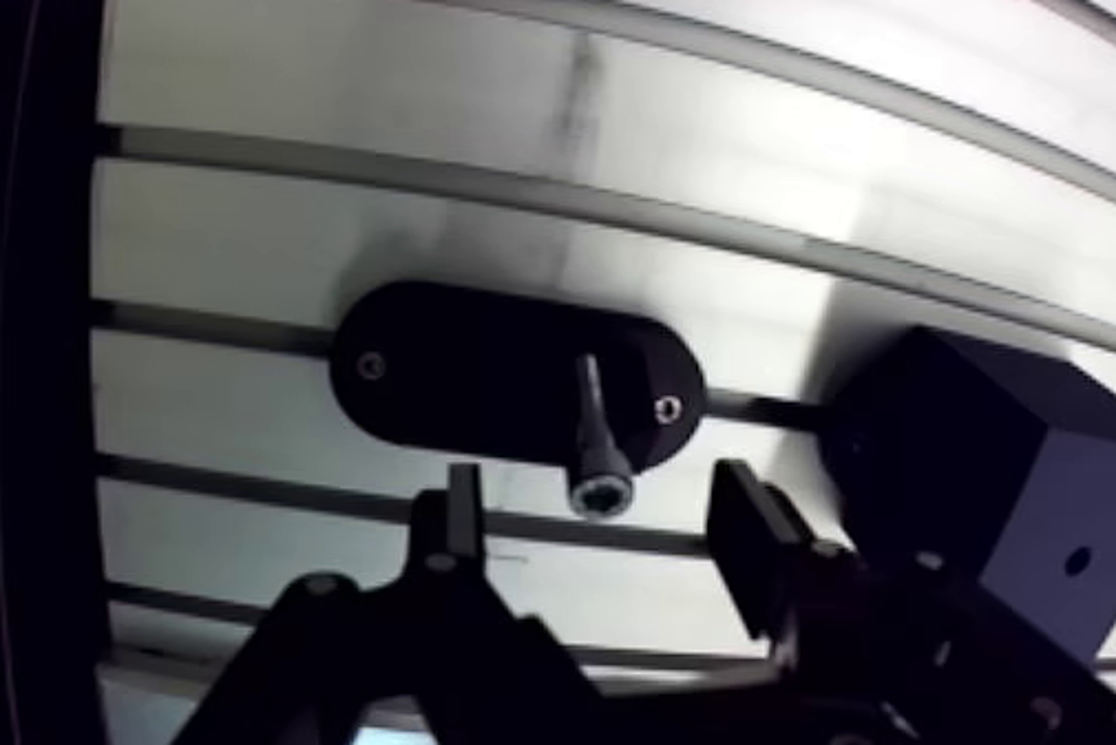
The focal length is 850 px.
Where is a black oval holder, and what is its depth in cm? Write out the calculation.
Location: (469, 381)
Edge pixels: (330, 351), (706, 405)
Size in the image = √((706 - 330)² + (405 - 351)²) = 380 px
Physical size ≈ 10.5 cm
Distance from the camera = focal length × physical size / size in the image = 850 × 10.5 / 380 = 23.5 cm
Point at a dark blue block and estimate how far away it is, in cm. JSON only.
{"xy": [1011, 498], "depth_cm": 17.9}
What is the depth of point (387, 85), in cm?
20.1
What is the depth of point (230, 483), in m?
0.255
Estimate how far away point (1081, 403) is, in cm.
19.3
